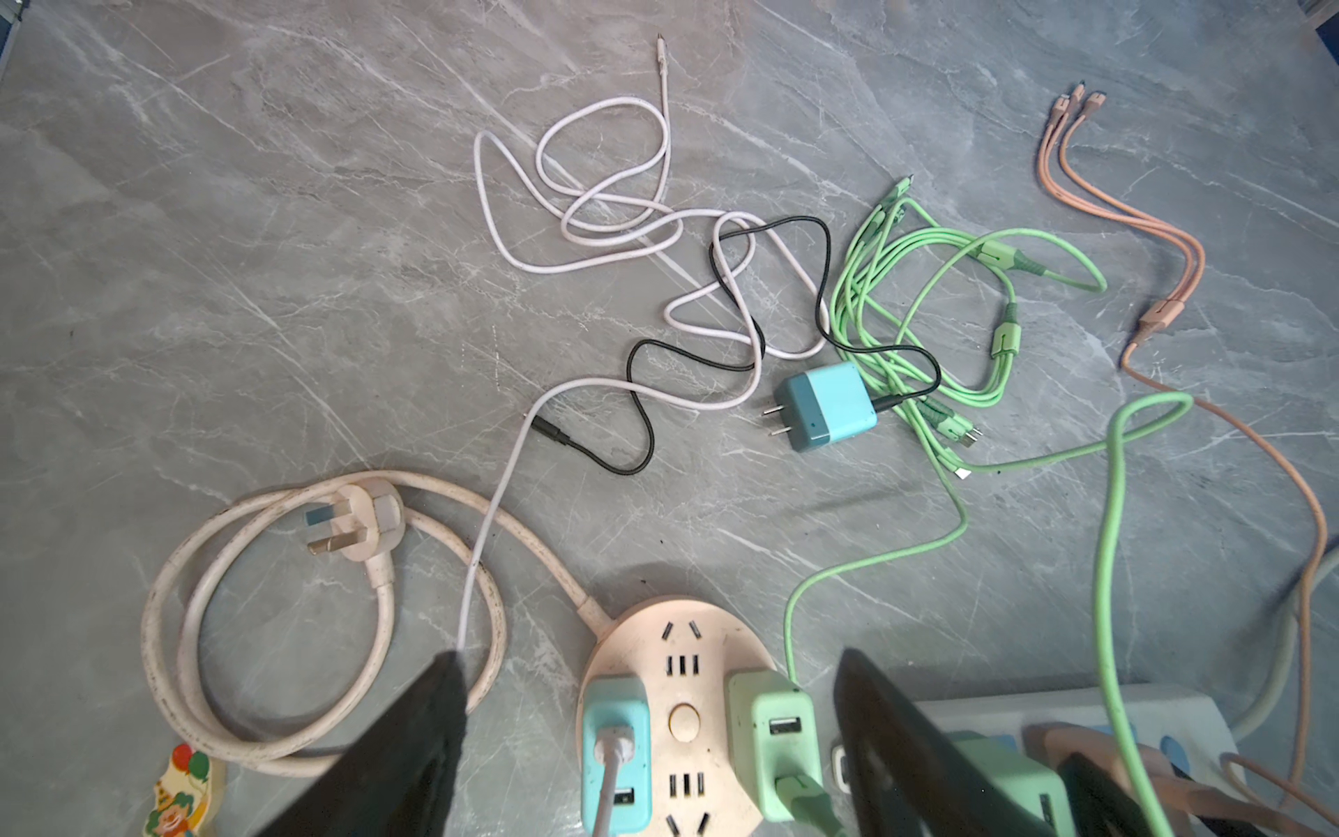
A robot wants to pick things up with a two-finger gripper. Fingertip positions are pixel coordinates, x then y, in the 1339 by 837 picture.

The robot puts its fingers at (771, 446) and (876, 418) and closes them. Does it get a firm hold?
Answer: Yes

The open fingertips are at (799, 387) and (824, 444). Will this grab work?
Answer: No

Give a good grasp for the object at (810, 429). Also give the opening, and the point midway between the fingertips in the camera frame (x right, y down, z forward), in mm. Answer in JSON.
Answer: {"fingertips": [[812, 474], [818, 353]], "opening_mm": 74, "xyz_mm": [100, 1, 289]}

